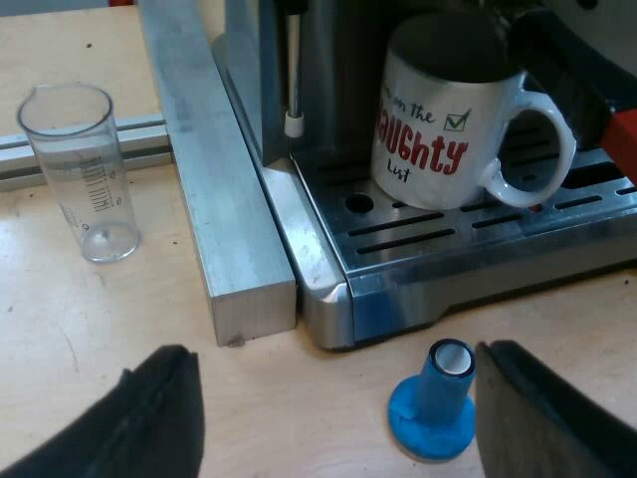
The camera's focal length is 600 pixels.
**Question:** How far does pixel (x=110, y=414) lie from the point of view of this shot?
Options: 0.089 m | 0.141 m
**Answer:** 0.089 m

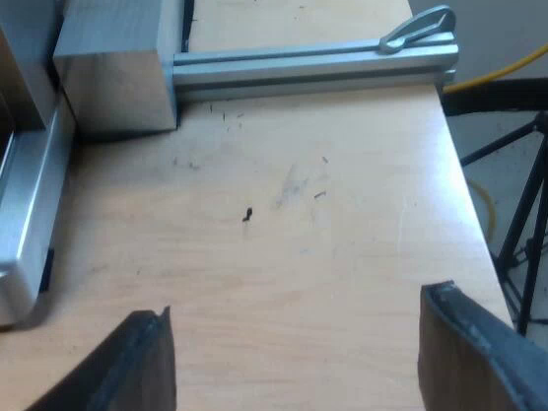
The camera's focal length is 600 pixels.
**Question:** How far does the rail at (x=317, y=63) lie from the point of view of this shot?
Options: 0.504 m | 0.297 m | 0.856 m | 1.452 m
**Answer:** 0.504 m

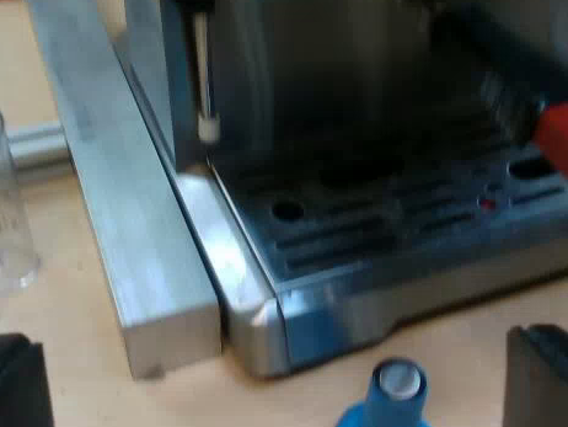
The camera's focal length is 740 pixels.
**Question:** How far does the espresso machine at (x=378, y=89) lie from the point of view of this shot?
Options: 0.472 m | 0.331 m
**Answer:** 0.472 m

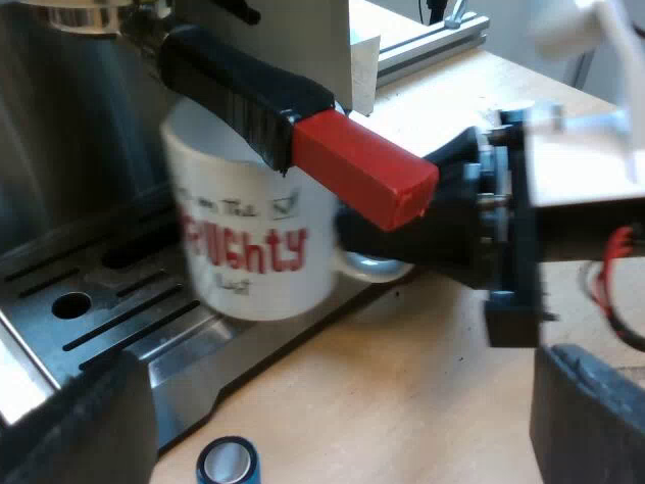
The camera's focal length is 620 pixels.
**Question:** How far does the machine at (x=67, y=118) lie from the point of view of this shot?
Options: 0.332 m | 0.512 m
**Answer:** 0.332 m

